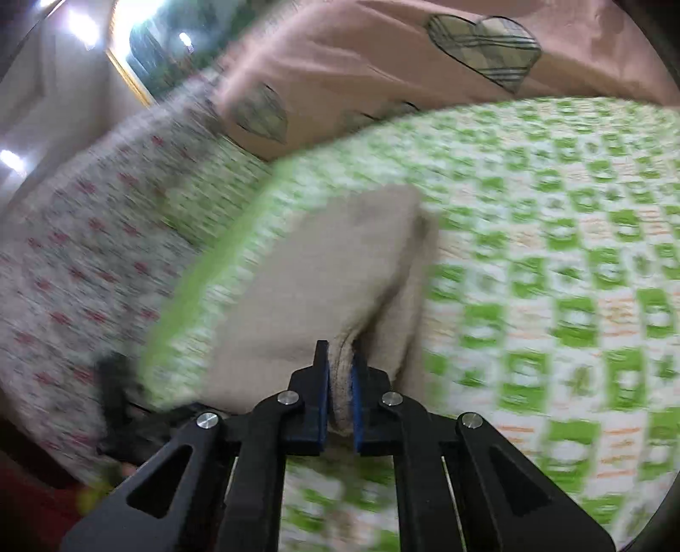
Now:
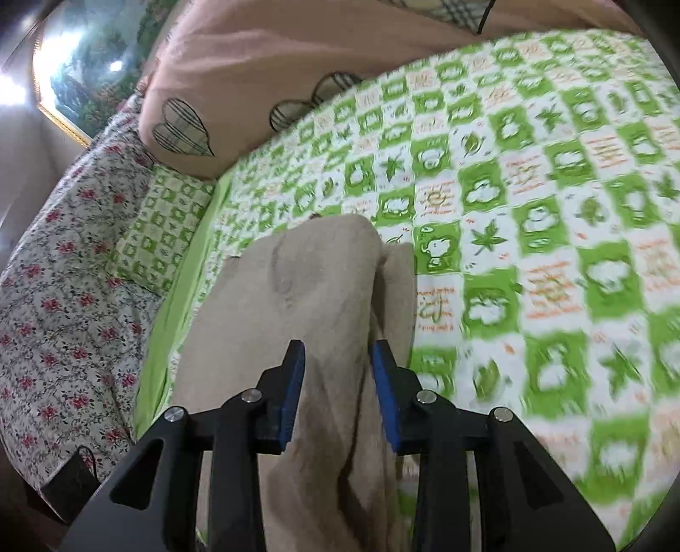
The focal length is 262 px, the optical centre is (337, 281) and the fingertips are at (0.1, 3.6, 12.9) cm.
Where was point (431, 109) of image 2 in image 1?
[469, 141]
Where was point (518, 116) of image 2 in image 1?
[522, 152]
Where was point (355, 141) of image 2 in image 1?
[413, 153]
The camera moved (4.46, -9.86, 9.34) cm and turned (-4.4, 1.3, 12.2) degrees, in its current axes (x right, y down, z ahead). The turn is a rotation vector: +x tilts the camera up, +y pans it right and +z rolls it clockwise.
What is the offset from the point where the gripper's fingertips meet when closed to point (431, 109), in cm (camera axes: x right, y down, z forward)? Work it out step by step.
In image 1: (469, 141)
Lens distortion: too large to triangulate
Depth ≈ 22.6 cm
Right of the camera ≈ 10.2 cm
Down from the camera ≈ -18.5 cm
From the fingertips = (right, down, depth) - fingertips = (10.2, -18.5, 22.6) - (0.1, 3.6, 12.9) = (10.1, -22.1, 9.7) cm
Between the fingers? no
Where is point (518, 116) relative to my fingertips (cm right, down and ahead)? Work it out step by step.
In image 1: (522, 152)
Lens distortion: too large to triangulate
Depth ≈ 15.0 cm
Right of the camera ≈ 15.5 cm
Down from the camera ≈ -14.0 cm
From the fingertips = (right, down, depth) - fingertips = (15.5, -14.0, 15.0) - (0.1, 3.6, 12.9) = (15.4, -17.6, 2.1) cm
Between the fingers? no
